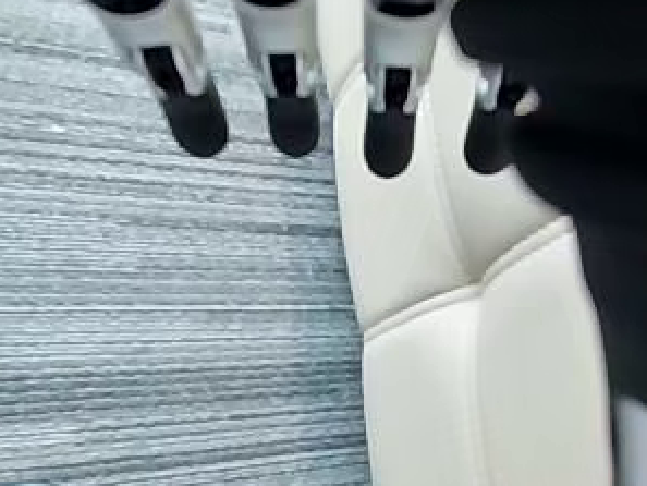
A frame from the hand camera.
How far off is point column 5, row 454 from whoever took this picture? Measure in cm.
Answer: Point column 5, row 454 sits about 44.0 centimetres away.
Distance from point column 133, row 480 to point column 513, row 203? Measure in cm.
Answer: ~32.5 centimetres
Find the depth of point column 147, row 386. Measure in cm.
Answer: About 48.3 centimetres from the camera.
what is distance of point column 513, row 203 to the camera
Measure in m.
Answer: Roughly 0.311 metres from the viewpoint.
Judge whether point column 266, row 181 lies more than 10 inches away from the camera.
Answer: Yes
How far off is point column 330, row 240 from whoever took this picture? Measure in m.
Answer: Looks like 0.574 metres.
